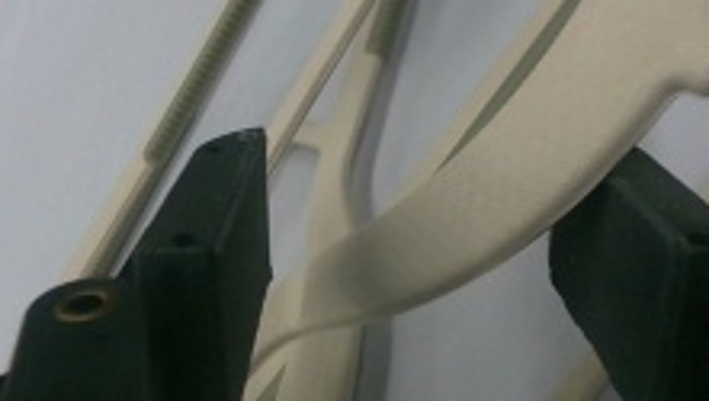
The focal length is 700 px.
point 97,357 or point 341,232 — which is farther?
point 341,232

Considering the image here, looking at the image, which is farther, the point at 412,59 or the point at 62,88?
the point at 62,88

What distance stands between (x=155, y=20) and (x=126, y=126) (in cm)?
5.2

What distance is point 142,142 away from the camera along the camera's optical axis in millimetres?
249

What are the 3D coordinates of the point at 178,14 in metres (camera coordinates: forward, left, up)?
(0.278, 0.072, 0.076)

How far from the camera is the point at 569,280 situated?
9.6cm

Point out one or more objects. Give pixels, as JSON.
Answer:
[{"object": "hanger", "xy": [620, 56]}]

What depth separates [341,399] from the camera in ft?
0.507

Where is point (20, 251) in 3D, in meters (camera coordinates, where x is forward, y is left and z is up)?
(0.268, 0.127, -0.019)

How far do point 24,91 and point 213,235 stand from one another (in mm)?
295

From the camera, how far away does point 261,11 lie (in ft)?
0.805

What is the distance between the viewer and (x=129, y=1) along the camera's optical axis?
30.7 centimetres

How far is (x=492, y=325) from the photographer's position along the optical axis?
14.5 centimetres

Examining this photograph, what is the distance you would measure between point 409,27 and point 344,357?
95mm

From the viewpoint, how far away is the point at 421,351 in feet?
0.501

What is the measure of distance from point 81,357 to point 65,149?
241 mm

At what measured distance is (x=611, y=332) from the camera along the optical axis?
8.5 cm

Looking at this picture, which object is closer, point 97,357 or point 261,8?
point 97,357
